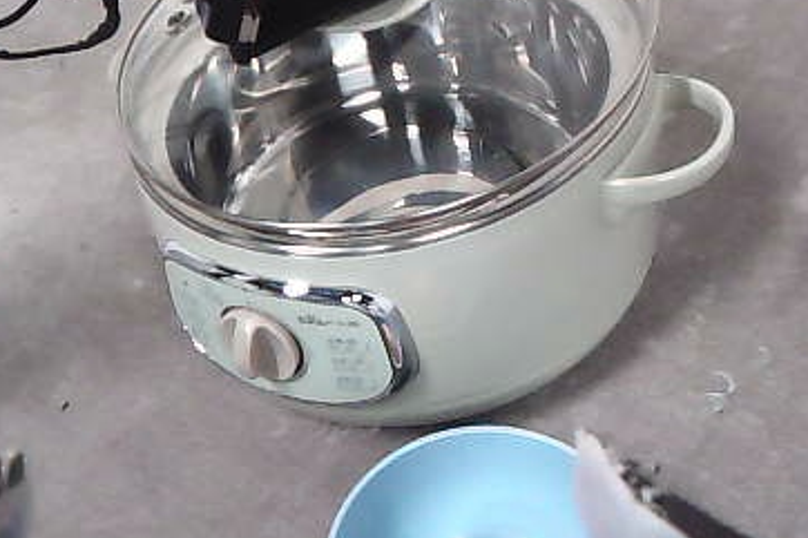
* **vertical TCP jog to the blue bowl at (460, 494) in wrist frame:** Down by 159 mm
* **sideways offset of the blue bowl at (460, 494) from fingertips:** Right by 62 mm
* **the blue bowl at (460, 494) depth value:** 416 mm
